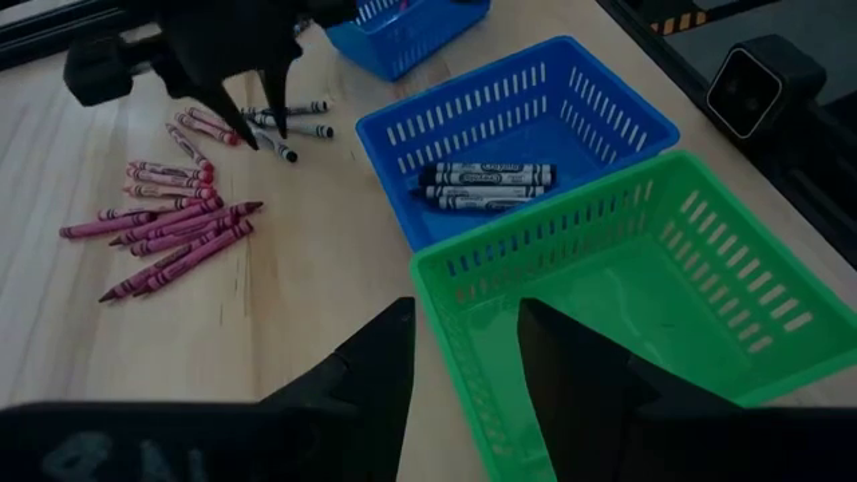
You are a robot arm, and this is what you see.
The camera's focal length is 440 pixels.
Q1. To move the crayon at x=97, y=228 toward the frame edge it is already nearest, should the wrist yaw right or left?
A1. right

Q2. Suppose the robot wants the bright green basket at x=644, y=253 to leave its view as fast as possible. Should it rotate the camera left or right?
A2. left

